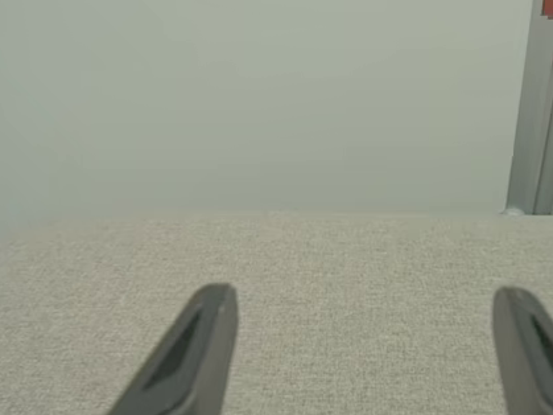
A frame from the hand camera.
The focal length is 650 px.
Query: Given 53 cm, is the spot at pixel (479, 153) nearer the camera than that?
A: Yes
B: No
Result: B
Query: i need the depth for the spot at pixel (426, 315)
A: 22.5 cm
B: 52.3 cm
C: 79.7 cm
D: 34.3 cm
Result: D
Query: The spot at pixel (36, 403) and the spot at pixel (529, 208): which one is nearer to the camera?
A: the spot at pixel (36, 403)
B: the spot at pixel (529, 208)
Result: A
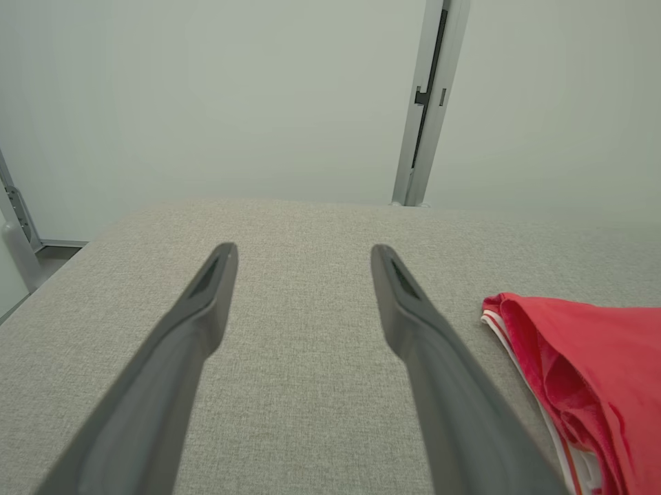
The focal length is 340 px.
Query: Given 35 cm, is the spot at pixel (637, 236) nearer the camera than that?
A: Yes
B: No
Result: B
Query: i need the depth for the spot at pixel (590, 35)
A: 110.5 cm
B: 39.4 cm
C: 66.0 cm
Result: C
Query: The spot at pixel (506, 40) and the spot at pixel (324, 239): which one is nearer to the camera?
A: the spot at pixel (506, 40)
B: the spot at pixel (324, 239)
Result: B
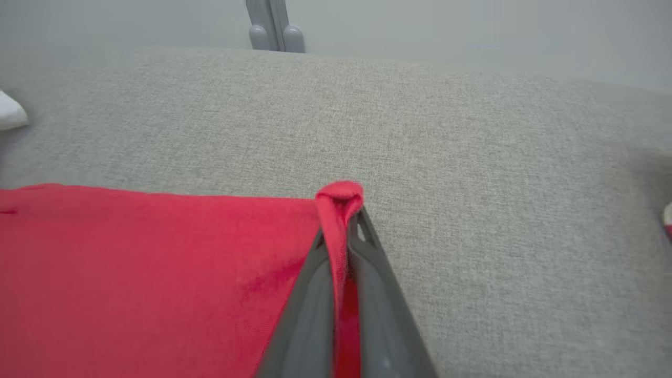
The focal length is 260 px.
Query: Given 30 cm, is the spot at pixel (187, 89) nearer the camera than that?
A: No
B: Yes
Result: B
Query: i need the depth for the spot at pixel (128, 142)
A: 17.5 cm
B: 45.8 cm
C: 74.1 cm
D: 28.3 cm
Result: A
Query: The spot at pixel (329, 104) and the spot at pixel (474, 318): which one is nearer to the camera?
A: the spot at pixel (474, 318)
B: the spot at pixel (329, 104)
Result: A
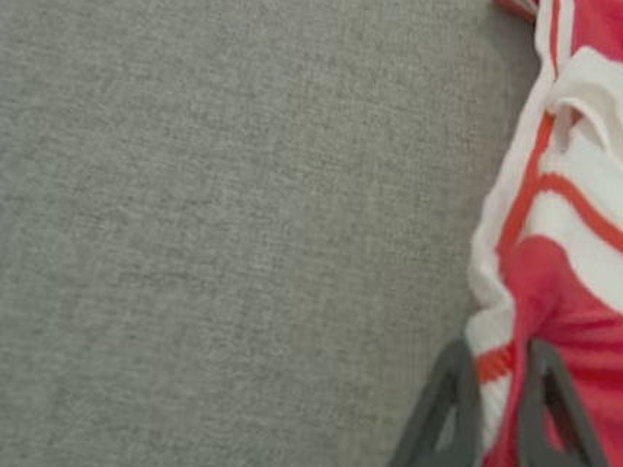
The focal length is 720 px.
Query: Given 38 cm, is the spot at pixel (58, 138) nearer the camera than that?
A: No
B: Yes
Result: B
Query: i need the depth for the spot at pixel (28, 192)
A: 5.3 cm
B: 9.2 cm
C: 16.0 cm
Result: C
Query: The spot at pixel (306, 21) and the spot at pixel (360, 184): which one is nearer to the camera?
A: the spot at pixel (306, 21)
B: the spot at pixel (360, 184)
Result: B
